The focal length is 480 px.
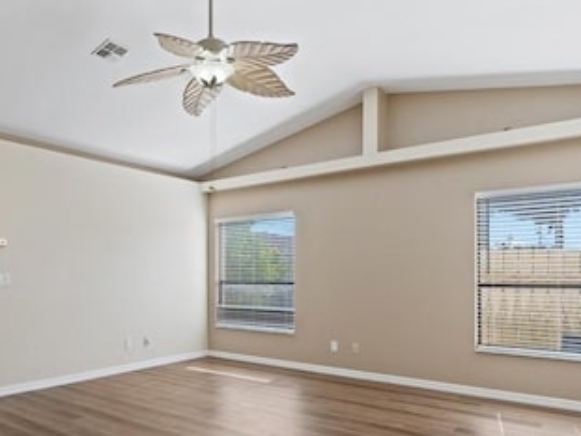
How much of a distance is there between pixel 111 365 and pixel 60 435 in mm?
2278

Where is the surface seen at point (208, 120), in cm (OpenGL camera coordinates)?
(-104, 114, -591)

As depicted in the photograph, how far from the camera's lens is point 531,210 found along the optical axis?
538cm

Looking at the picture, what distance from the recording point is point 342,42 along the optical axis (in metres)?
4.72

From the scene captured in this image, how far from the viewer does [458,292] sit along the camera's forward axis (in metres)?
5.52

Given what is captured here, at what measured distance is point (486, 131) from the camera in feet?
18.8

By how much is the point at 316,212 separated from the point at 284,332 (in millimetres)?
1660

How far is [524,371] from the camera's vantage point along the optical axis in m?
5.16

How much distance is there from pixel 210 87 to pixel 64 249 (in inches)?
126

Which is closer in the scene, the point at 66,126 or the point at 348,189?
the point at 66,126

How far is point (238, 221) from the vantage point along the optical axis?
725 cm

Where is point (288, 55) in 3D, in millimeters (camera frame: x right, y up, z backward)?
(-51, 912, -2962)

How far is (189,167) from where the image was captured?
7.28 meters

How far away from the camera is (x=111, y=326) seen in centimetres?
565

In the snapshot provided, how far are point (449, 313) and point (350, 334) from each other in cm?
115

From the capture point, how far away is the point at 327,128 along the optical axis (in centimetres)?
676

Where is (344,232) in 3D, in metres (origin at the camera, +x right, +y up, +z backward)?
(0.60, -0.22, -6.25)

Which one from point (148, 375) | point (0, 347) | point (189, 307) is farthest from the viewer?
point (189, 307)

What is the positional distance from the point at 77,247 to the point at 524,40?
4742mm

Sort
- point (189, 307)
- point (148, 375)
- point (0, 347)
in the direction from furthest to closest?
point (189, 307) > point (148, 375) > point (0, 347)

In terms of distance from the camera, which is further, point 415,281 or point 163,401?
point 415,281

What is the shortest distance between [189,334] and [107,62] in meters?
4.12

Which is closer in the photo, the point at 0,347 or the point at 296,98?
the point at 0,347
